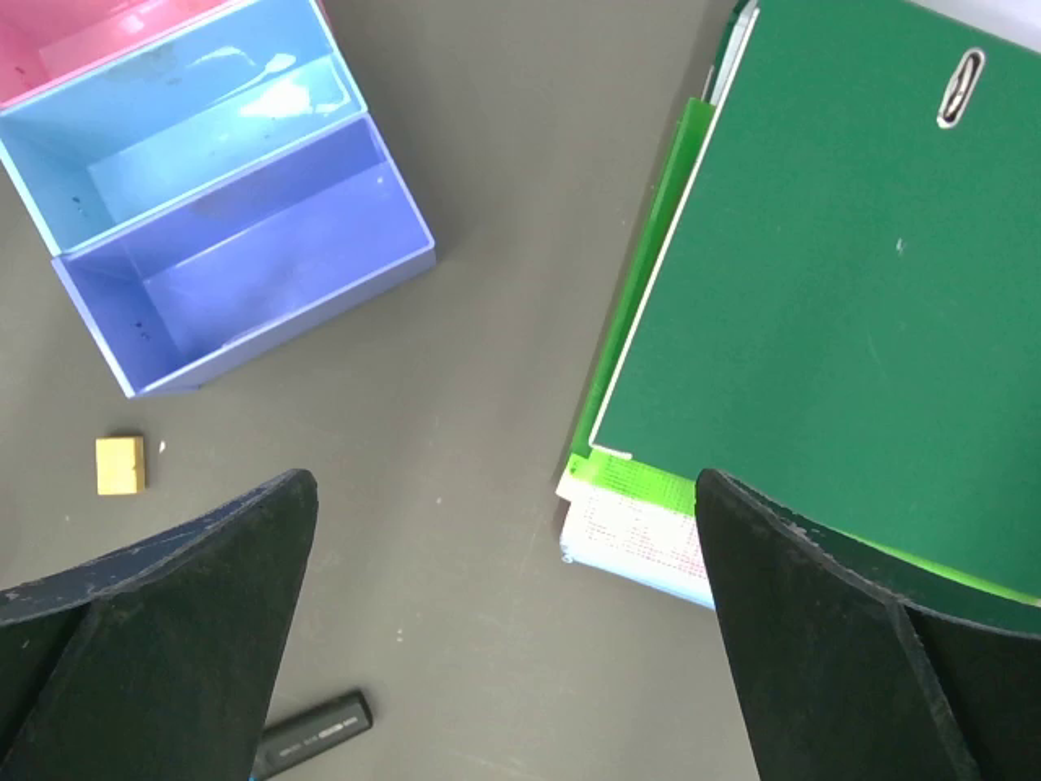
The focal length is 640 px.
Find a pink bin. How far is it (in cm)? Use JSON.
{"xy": [52, 39], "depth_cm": 36.7}
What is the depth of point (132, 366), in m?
0.319
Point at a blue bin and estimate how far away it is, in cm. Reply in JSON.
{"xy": [287, 244], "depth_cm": 37.9}
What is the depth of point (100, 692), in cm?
7.1
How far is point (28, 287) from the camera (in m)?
0.372
